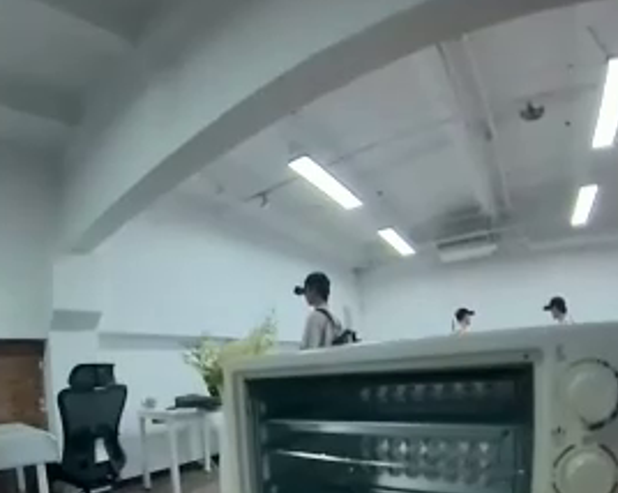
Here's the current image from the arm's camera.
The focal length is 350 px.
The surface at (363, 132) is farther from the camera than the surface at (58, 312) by 1.67 metres.
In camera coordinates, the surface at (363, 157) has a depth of 4.31 metres.
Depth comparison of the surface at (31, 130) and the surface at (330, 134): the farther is the surface at (330, 134).
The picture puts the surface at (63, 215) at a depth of 2.53 metres.
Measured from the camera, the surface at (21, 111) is 2.23 metres away.
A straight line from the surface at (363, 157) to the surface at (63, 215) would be 3.22 metres long.
